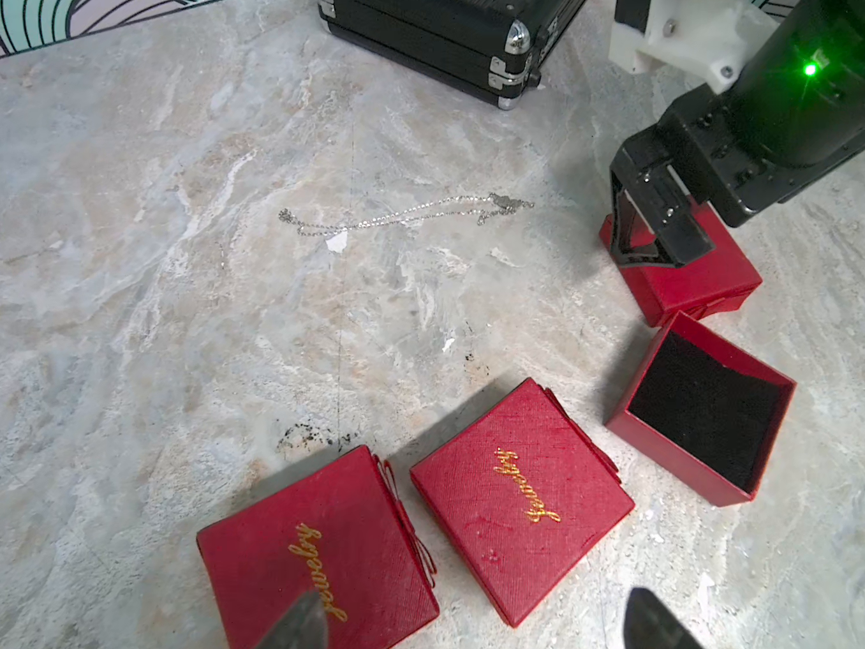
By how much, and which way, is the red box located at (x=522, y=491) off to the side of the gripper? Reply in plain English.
Measured left/right from the fingertips, the red box located at (x=522, y=491) sits 2.5 cm to the right.

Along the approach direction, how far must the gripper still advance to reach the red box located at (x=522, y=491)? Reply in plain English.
The approach-axis offset between the TCP and the red box located at (x=522, y=491) is 10.6 cm.

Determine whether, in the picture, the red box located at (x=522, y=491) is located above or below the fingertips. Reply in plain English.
In the picture, the red box located at (x=522, y=491) is above the fingertips.

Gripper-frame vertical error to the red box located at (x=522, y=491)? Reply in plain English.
The up/down move of the end effector in its own frame that lines it up with the red box located at (x=522, y=491) is 6.8 cm down.

